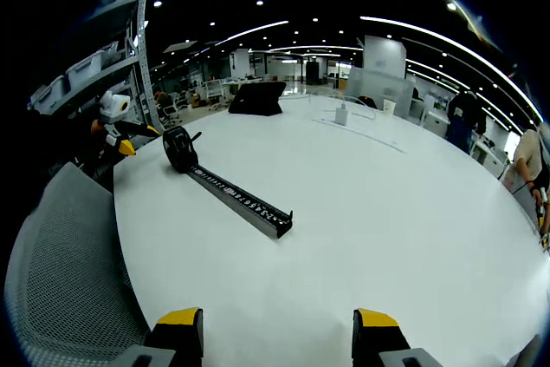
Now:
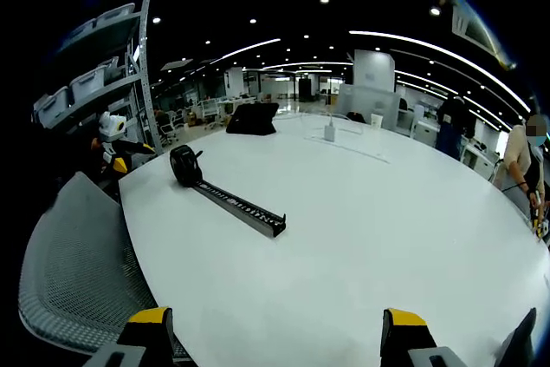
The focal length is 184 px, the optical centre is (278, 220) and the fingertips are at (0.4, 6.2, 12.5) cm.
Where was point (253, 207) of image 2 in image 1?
[253, 200]
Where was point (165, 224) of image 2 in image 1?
[155, 217]
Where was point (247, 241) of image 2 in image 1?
[247, 242]
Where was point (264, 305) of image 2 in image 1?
[262, 317]
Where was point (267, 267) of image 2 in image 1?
[268, 277]
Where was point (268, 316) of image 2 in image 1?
[267, 329]
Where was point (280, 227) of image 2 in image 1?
[286, 226]
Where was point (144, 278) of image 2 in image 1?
[130, 283]
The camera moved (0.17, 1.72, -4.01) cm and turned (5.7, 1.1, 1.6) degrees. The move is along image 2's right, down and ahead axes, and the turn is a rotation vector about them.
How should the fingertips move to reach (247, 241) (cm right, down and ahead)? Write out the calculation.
Same point in image 1: (247, 242)
Lens distortion: small
With the camera's turn undone = (247, 242) rotated by (-5.7, -1.1, -1.6) degrees = (244, 262)
Shift in y = 262 - 241 = 21 px
Pixels from centre = 262 - 220 = 42 px
Depth = (focal length · move down - pixels from centre · move ahead) / shift = (184 · 1.72 - 42 · (-4.01)) / 21 = (316.48 - (-168.42)) / 21 = 484.9 / 21 = 23.1 cm
Right of the camera = (x - centre x) · depth / focal length = (247 - 278) · 23.1 / 184 = -3.9 cm
Down from the camera = (y - centre y) · depth / focal length = (241 - 220) · 23.1 / 184 = 2.6 cm
From the fingertips = (right, down, depth) - fingertips = (-3.9, 2.6, 23.1) - (0.4, 6.2, 12.5) = (-4.3, -3.6, 10.6) cm
Would the fingertips close on that exact spot? no
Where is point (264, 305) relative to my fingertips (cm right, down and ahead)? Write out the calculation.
Same point in image 1: (262, 317)
Lens distortion: too large to triangulate
Depth ≈ 16.9 cm
Right of the camera ≈ -1.4 cm
Down from the camera ≈ 8.5 cm
From the fingertips = (right, down, depth) - fingertips = (-1.4, 8.5, 16.9) - (0.4, 6.2, 12.5) = (-1.8, 2.3, 4.4) cm
Would the fingertips close on that exact spot? no
